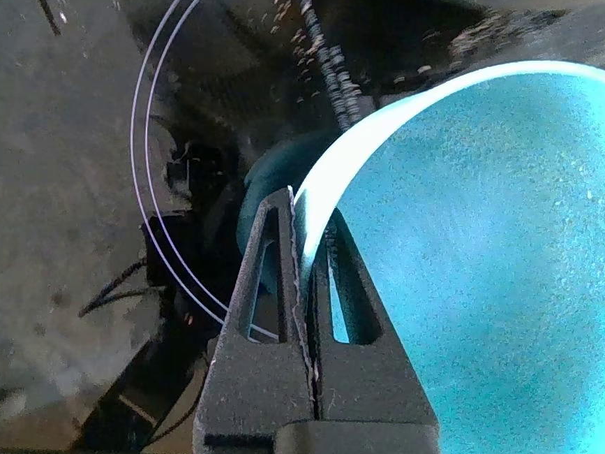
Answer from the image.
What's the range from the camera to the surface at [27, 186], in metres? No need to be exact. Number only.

0.19

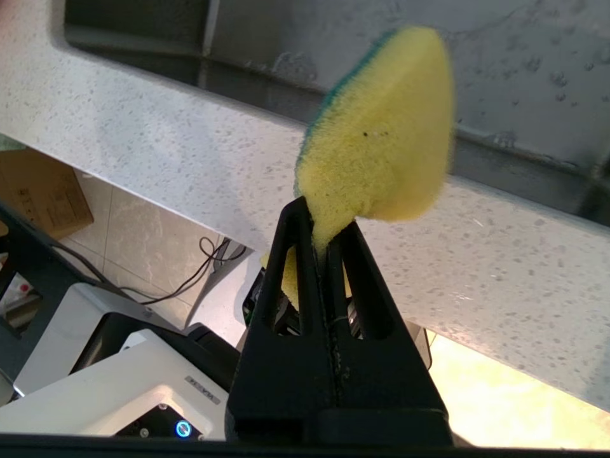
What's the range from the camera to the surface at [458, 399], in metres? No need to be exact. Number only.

1.18

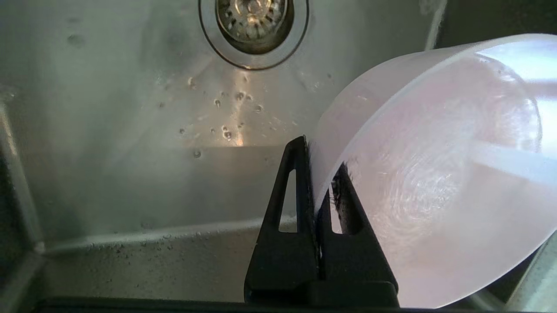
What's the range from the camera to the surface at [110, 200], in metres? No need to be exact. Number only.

0.32

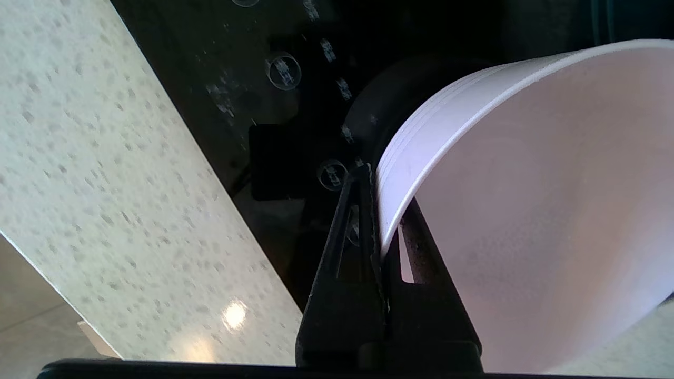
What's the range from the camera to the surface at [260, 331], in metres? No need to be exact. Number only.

0.19

